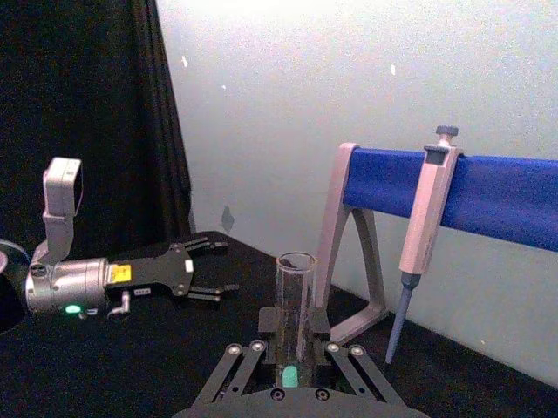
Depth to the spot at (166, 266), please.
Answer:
About 16.3 in from the camera.
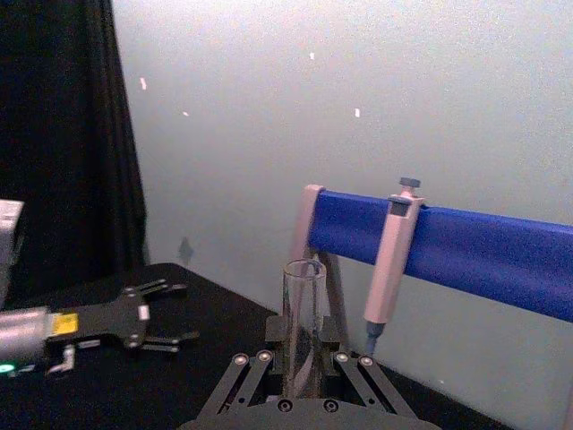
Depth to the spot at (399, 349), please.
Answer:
About 19.6 in from the camera.
